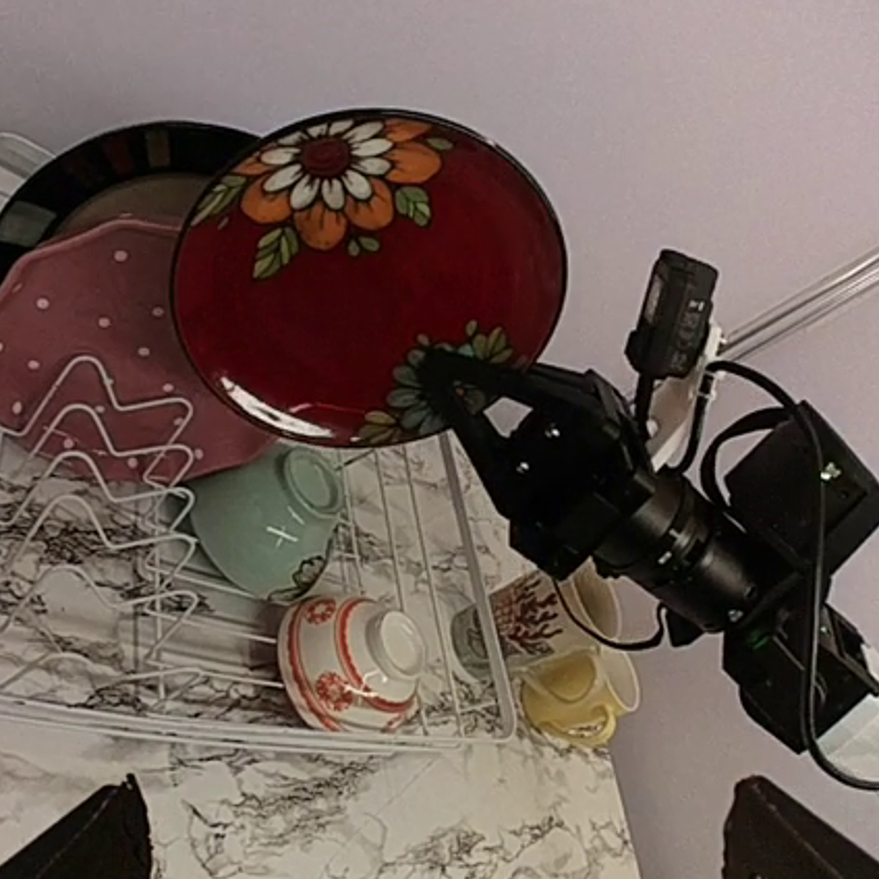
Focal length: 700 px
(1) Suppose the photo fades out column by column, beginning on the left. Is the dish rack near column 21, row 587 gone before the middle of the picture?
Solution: Yes
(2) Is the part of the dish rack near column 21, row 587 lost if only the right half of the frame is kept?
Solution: Yes
